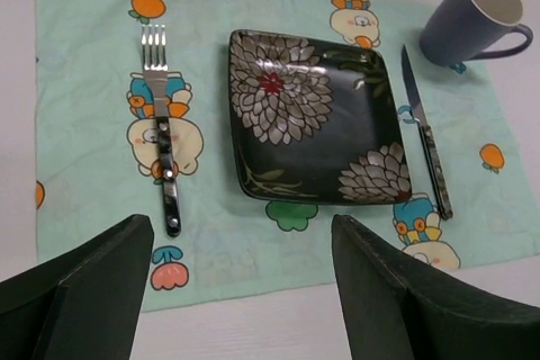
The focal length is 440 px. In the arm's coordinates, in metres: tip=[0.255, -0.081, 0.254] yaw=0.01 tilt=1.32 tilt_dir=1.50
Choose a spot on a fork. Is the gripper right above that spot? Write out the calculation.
Fork: pixel (154, 33)
Going straight down, the gripper lands at: (161, 310)
Gap right in the image: about -0.031 m
Gap up in the image: about 0.275 m
Image right, in the arm's axes = (cos(yaw), sin(yaw)) = (cos(0.01), sin(0.01)) = (1.000, 0.010)
Image up, in the arm's axes = (-sin(yaw), cos(yaw)) = (-0.010, 1.000)
Move = gap right * image right + gap up * image up = -0.031 * (1.000, 0.010) + 0.275 * (-0.010, 1.000) = (-0.034, 0.275) m
Target = tip + move = (0.255, -0.081) + (-0.034, 0.275) = (0.221, 0.194) m
Length of the move = sqrt((-0.034)^2 + 0.275^2) = 0.277 m
Lined up (within 0.02 m)? 0.277 >= 0.02, so no
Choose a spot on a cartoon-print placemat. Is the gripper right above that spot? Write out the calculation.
Cartoon-print placemat: pixel (242, 246)
Going straight down, the gripper lands at: (161, 310)
Gap right in the image: about 0.070 m
Gap up in the image: about 0.059 m
Image right, in the arm's axes = (cos(yaw), sin(yaw)) = (cos(0.01), sin(0.01)) = (1.000, 0.010)
Image up, in the arm's axes = (-sin(yaw), cos(yaw)) = (-0.010, 1.000)
Move = gap right * image right + gap up * image up = 0.070 * (1.000, 0.010) + 0.059 * (-0.010, 1.000) = (0.069, 0.060) m
Target = tip + move = (0.255, -0.081) + (0.069, 0.060) = (0.324, -0.021) m
Length of the move = sqrt(0.069^2 + 0.060^2) = 0.091 m
Lined up (within 0.02 m)? 0.091 >= 0.02, so no
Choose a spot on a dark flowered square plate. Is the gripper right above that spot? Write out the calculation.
Dark flowered square plate: pixel (314, 118)
Going straight down, the gripper lands at: (161, 310)
Gap right in the image: about 0.145 m
Gap up in the image: about 0.204 m
Image right, in the arm's axes = (cos(yaw), sin(yaw)) = (cos(0.01), sin(0.01)) = (1.000, 0.010)
Image up, in the arm's axes = (-sin(yaw), cos(yaw)) = (-0.010, 1.000)
Move = gap right * image right + gap up * image up = 0.145 * (1.000, 0.010) + 0.204 * (-0.010, 1.000) = (0.143, 0.205) m
Target = tip + move = (0.255, -0.081) + (0.143, 0.205) = (0.398, 0.124) m
Length of the move = sqrt(0.143^2 + 0.205^2) = 0.250 m
Lined up (within 0.02 m)? 0.250 >= 0.02, so no
